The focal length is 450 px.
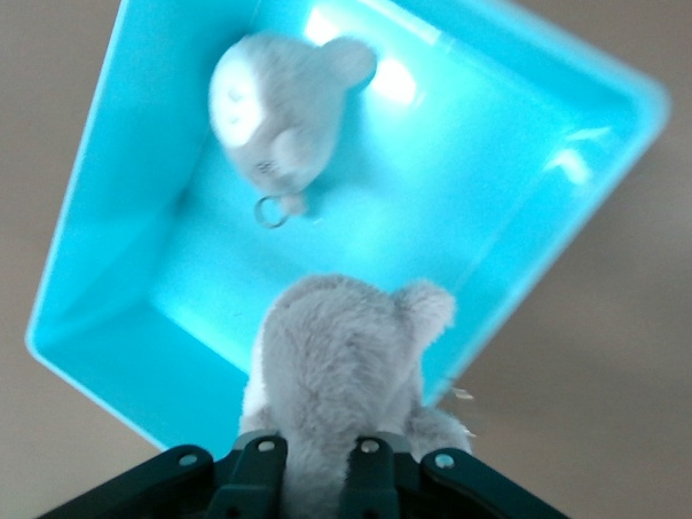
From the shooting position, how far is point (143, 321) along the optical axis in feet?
1.245

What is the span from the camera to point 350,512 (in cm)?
8.7

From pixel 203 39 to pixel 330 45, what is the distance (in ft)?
0.263

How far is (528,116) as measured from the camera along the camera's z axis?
27.2 cm

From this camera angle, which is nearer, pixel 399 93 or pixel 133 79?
pixel 133 79

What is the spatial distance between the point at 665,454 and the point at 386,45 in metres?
0.341

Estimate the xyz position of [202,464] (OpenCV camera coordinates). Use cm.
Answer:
(-3.6, 5.1, 11.1)

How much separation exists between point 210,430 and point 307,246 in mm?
154

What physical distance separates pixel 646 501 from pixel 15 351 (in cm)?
59.4

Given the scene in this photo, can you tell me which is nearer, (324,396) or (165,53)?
(324,396)

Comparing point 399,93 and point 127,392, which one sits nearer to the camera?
point 399,93

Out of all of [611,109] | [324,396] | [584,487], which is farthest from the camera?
[584,487]

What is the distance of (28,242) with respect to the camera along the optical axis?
1.387ft

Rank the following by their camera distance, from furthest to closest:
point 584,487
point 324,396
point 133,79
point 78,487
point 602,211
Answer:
point 78,487 > point 584,487 > point 602,211 > point 133,79 > point 324,396

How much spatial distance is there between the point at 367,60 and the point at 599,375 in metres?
0.265

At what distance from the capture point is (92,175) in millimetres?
269

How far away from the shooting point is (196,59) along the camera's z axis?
284mm

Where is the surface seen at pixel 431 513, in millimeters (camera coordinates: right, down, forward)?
(21, 62, 106)

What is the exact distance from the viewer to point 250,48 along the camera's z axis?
24.3 centimetres

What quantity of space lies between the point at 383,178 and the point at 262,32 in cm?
13.0

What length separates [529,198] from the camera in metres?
0.280

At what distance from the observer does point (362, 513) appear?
86mm

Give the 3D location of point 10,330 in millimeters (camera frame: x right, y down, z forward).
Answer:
(-347, 74, 464)
